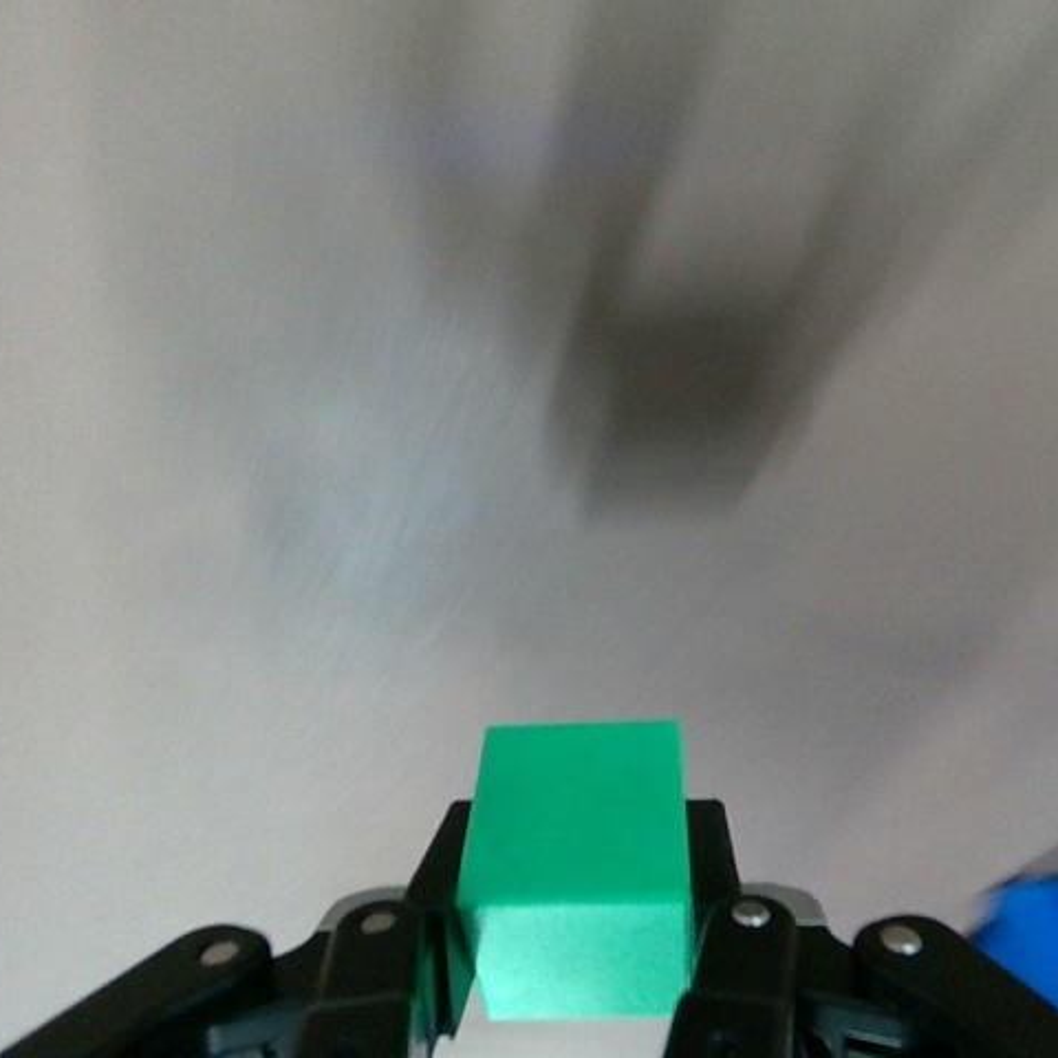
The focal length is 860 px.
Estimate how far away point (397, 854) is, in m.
0.308
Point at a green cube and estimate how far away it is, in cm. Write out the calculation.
Pixel: (576, 871)
Opposite edges: (459, 874), (688, 869)
Span in pixels = √((688 - 459)² + (874 - 869)²) = 229 px
True span ≈ 3.3 cm
Distance = focal length · true span / span in pixels = 860 · 3.3 / 229 = 12.4 cm
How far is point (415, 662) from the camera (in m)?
0.241
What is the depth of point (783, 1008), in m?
0.091
